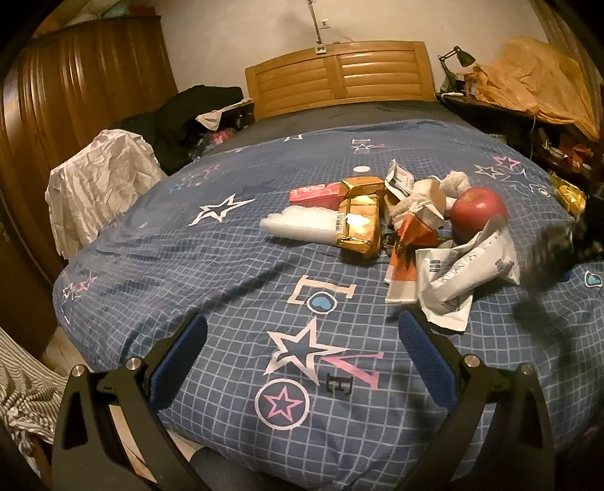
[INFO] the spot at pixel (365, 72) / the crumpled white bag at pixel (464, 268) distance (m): 1.826
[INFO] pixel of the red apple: (477, 211)
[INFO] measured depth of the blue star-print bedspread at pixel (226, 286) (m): 0.245
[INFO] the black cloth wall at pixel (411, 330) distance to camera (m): Not in view
